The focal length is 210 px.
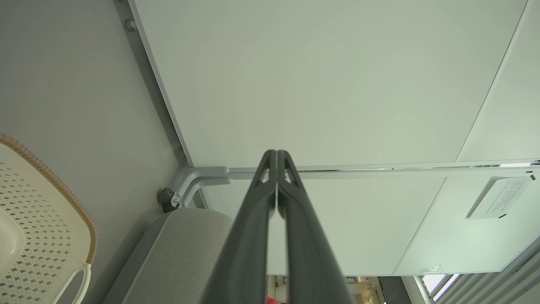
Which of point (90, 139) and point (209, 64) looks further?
point (209, 64)

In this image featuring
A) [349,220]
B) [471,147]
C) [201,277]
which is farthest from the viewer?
[349,220]

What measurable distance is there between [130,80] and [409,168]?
1.163 metres

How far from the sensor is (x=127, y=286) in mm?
506

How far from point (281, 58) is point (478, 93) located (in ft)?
2.285

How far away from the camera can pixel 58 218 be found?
13.93 inches

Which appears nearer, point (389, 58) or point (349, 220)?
point (389, 58)

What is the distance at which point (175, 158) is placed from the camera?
3.104 ft

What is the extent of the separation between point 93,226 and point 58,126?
0.269m

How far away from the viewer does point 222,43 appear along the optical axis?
65.4 centimetres

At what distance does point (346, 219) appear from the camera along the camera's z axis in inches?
45.10

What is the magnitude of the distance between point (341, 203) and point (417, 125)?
52.0 cm

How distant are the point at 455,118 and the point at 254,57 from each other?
2.535ft

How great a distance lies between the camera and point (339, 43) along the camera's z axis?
63.1 centimetres

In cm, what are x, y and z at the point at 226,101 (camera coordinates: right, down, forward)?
(-16.6, -15.9, 76.6)

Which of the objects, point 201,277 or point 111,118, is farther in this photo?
point 111,118

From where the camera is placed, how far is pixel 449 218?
1.120 meters

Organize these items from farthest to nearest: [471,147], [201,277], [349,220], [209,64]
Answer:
1. [349,220]
2. [471,147]
3. [209,64]
4. [201,277]

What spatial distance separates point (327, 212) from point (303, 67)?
79.0 cm

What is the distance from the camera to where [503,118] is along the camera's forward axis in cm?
74.4

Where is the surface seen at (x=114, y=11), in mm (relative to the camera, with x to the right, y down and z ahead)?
(-493, -416, 617)

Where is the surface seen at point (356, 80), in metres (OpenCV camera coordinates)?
(0.287, -0.217, 0.693)

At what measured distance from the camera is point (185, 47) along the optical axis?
66.4cm
